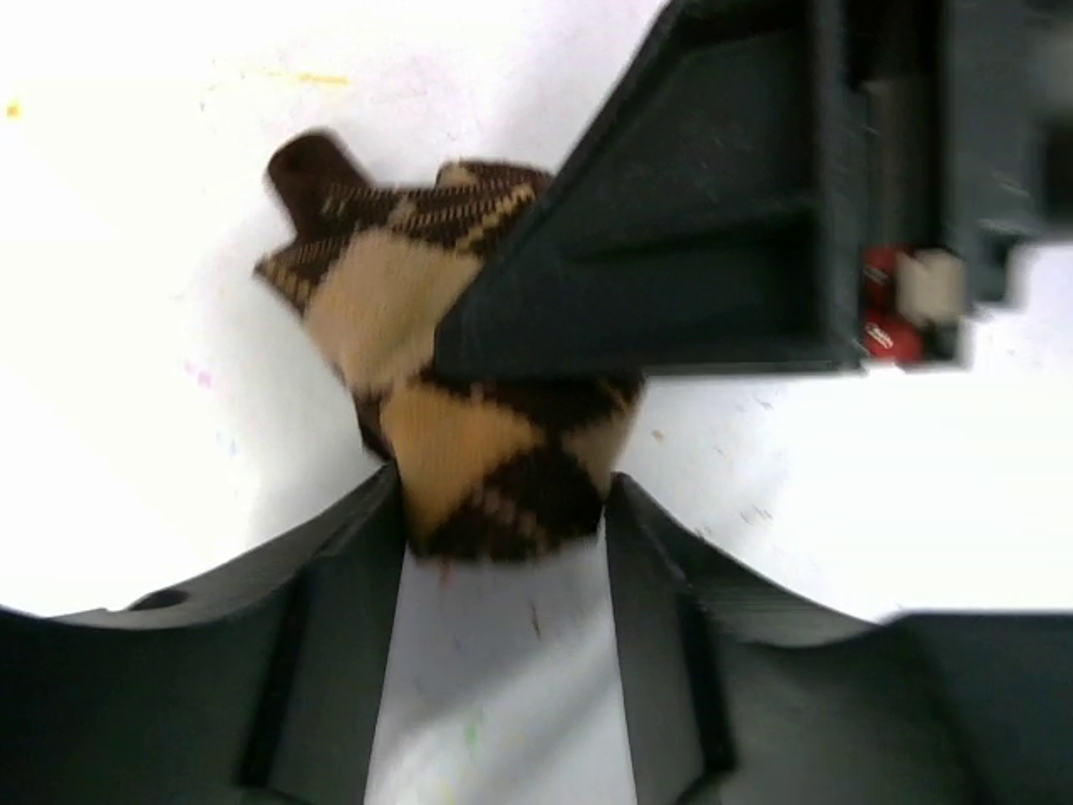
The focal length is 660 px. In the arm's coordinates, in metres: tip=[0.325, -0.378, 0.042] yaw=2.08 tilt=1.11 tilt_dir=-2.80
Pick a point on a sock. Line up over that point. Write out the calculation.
Sock: at (505, 462)
Spot straight below the gripper: (507, 484)
Offset right in the image ≈ -0.008 m
Offset up in the image ≈ 0.001 m
Image right, in the arm's axes = (cos(yaw), sin(yaw)) = (cos(2.08), sin(2.08)) = (-0.487, 0.873)
Image up, in the arm's axes = (-sin(yaw), cos(yaw)) = (-0.873, -0.487)
Move = offset right * image right + offset up * image up = -0.008 * (-0.487, 0.873) + 0.001 * (-0.873, -0.487) = (0.003, -0.007) m
Goal = tip + move = (0.325, -0.378) + (0.003, -0.007) = (0.328, -0.385) m
Length of the move = sqrt(0.003^2 + (-0.007)^2) = 0.008 m
Lined up to begin with (within 0.02 m)? 0.008 < 0.02, so yes
